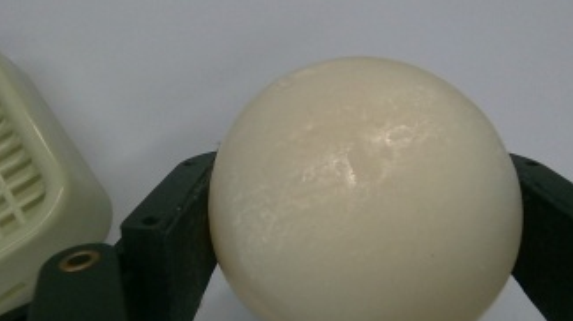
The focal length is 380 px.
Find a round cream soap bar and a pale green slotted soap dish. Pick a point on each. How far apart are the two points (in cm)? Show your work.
Round cream soap bar: pixel (367, 198), depth ≈ 6.7 cm
Pale green slotted soap dish: pixel (23, 200), depth ≈ 14.8 cm
Gap across the image ≈ 12.3 cm
Depth gap = 14.8 - 6.7 = 8.1 cm
Distance = sqrt(gap across the image^2 + depth gap^2) = sqrt(12.3^2 + 8.1^2) = 14.7 cm
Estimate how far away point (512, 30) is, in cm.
22.2
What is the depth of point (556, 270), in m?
0.07
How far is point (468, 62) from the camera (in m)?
0.21
